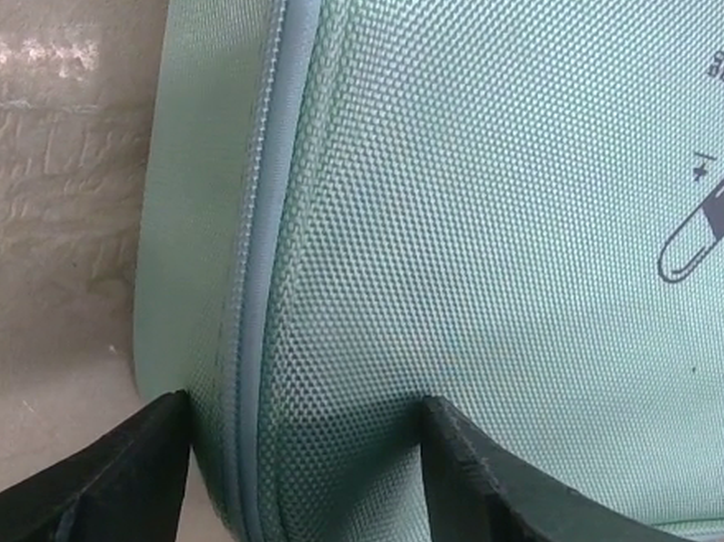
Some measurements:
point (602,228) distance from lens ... 155 mm
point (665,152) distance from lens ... 160 mm
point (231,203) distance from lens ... 117 mm
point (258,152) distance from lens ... 110 mm
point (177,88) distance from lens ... 145 mm
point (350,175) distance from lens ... 117 mm
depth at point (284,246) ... 114 mm
